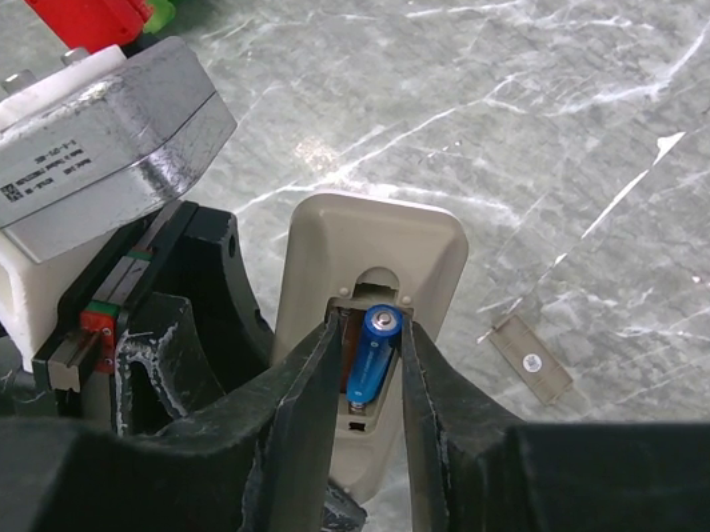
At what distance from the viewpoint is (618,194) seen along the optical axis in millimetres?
330

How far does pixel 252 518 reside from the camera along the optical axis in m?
0.066

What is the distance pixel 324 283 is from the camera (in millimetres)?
141

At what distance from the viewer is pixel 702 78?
1.101 feet

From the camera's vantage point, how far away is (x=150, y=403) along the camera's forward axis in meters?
0.135

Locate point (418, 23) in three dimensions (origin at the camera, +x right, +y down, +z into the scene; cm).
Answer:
(4.5, -17.2, 36.7)

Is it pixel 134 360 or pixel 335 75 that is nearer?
pixel 134 360

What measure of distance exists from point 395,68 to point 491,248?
5.62 inches

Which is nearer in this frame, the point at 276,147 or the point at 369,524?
the point at 369,524

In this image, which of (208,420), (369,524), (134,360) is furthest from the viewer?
(369,524)

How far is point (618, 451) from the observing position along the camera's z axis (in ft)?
0.102

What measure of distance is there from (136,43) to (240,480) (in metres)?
0.106

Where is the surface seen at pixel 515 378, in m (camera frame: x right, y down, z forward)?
(0.100, 0.070, 0.320)

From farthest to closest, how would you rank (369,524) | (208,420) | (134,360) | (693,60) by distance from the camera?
(693,60)
(369,524)
(134,360)
(208,420)

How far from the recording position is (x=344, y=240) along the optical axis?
13.6 cm

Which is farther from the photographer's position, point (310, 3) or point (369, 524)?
point (310, 3)

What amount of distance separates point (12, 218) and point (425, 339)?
0.088 m

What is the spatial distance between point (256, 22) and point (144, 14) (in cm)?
28.2

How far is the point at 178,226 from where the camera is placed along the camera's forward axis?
0.162 metres

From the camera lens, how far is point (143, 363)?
0.403ft

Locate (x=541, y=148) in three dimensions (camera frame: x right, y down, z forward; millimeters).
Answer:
(124, -78, 342)

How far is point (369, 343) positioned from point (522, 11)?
0.313 meters

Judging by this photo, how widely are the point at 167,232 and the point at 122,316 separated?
0.038 metres
